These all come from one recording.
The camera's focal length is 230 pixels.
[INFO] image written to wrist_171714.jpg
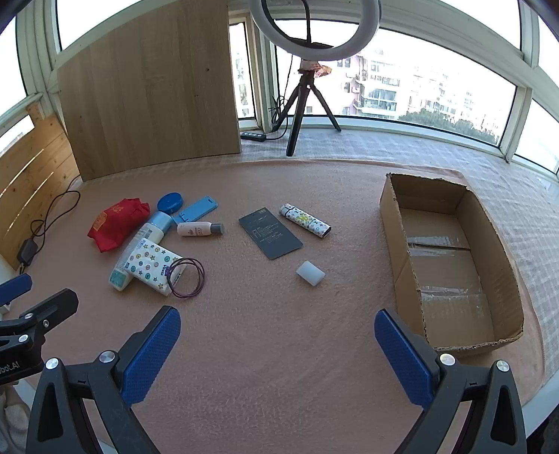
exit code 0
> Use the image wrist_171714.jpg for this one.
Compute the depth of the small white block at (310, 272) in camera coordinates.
0.273 m
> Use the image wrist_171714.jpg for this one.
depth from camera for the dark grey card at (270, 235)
0.330 m
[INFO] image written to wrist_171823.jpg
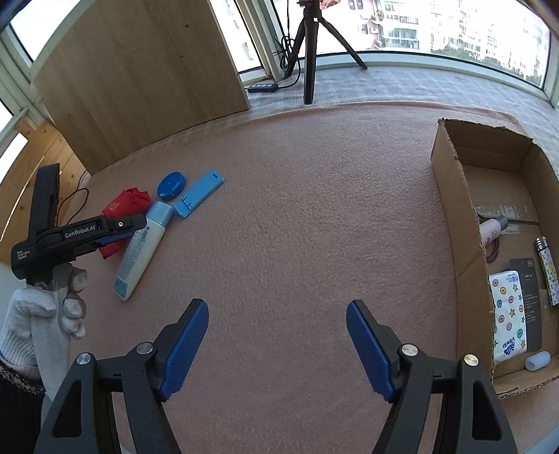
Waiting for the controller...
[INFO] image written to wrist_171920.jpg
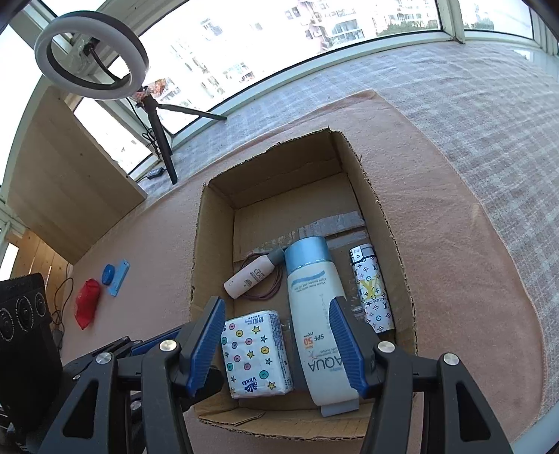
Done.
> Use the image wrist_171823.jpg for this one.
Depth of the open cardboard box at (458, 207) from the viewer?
0.158 m
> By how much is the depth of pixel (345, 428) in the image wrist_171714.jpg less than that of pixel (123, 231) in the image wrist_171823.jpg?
0.067 m
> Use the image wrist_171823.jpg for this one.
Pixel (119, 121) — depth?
0.404 m
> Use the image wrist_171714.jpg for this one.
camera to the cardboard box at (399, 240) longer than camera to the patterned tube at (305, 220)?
no
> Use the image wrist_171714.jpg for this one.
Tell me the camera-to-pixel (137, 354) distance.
0.062 m
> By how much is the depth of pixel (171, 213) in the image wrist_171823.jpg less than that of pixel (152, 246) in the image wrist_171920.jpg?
0.089 m
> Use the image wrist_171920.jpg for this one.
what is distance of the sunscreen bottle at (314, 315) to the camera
0.166 m
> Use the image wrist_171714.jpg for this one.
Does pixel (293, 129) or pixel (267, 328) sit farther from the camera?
pixel (293, 129)
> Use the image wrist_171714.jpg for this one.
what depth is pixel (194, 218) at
0.362 m
